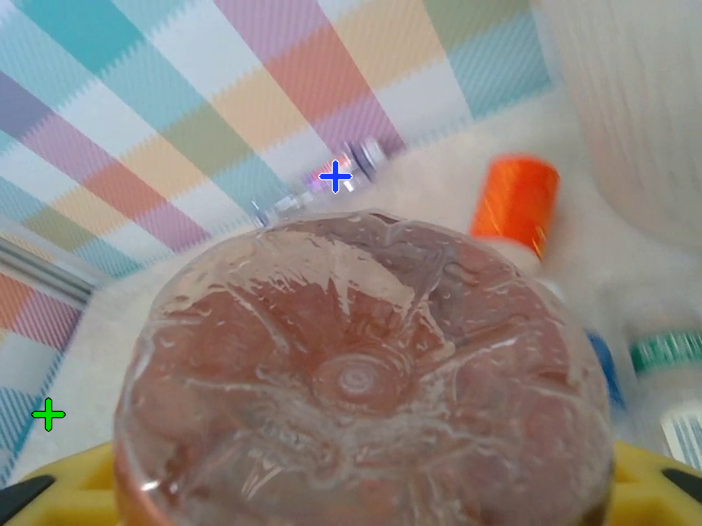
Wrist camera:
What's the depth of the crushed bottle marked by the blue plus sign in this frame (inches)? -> 19.6 in.
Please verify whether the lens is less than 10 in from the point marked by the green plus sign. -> No.
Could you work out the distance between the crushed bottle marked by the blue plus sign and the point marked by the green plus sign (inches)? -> 22.4 in.
